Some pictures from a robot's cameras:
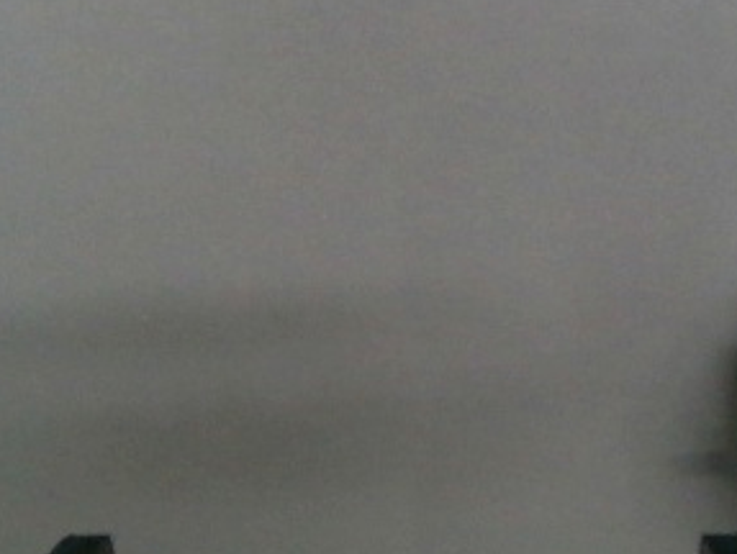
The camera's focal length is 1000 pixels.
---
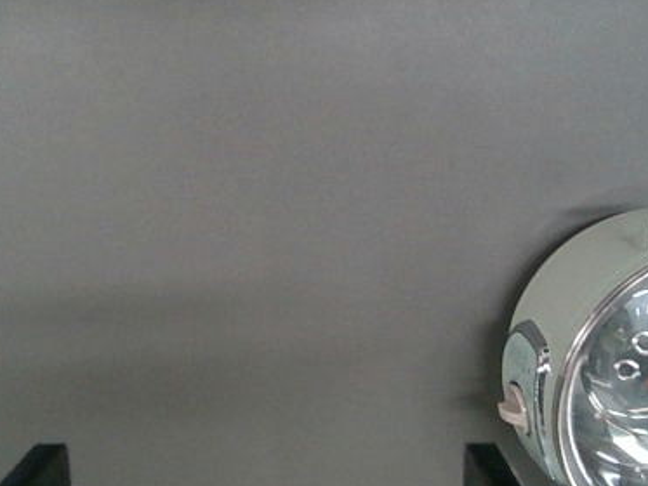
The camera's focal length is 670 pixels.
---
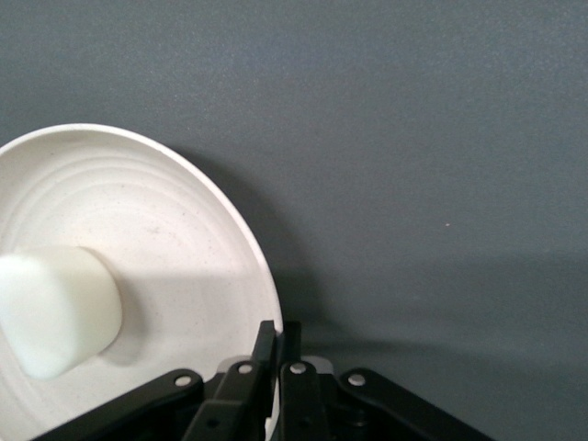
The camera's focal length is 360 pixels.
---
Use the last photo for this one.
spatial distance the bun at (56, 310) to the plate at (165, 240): 5.4 cm
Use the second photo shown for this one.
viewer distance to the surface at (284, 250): 58.2 cm
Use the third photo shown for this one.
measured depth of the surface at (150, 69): 17.1 cm
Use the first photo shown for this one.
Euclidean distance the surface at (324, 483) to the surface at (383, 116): 22.9 cm
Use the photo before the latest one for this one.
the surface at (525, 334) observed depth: 52.8 cm
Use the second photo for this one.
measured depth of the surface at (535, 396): 49.4 cm
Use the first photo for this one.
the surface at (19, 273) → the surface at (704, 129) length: 40.9 cm
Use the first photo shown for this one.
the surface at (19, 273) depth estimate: 60.8 cm
